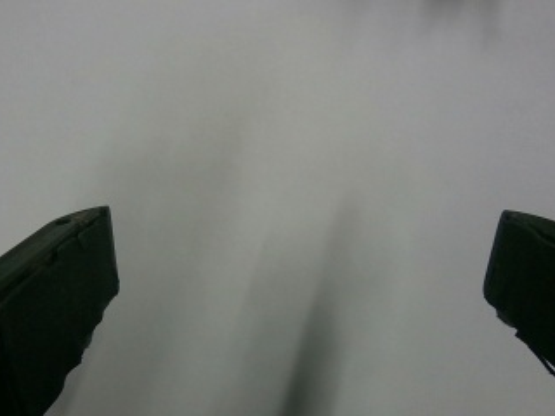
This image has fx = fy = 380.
> closer to camera: the spot at pixel <278, 380> or the spot at pixel <526, 158>? Tell me briefly.
Should be the spot at pixel <278, 380>.
> How much is the distance from the spot at pixel <278, 380> to the spot at pixel <401, 226>? Answer in a sentence.
That's roughly 3.4 in.
> What's the depth to the spot at pixel <439, 221>? Tell me briefly.
Roughly 7.0 in.
> Distance of the spot at pixel <453, 295> from the lens? Tell me briefly.
6.6 in.
> How far from the camera would you say the spot at pixel <401, 226> is? Answer in a sentence.
It's 6.9 in away.
